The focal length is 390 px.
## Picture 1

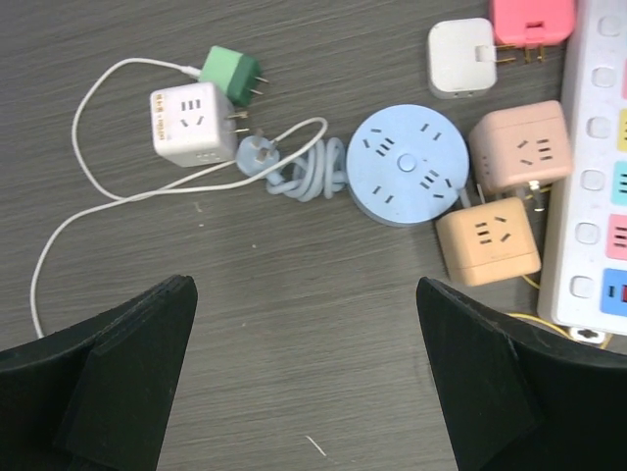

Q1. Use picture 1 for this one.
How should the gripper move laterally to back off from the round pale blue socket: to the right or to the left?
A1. left

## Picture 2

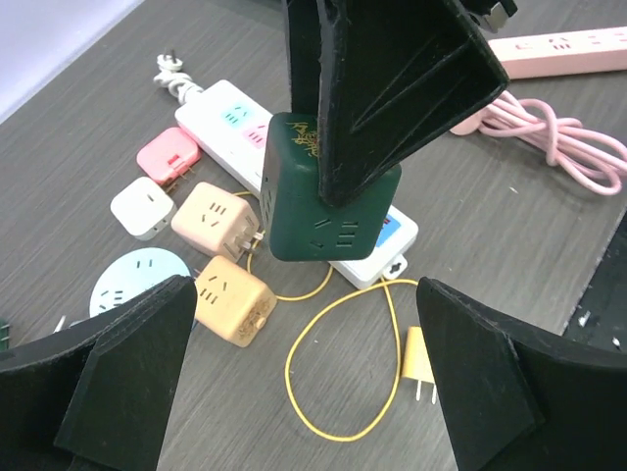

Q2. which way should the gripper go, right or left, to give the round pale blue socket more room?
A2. right

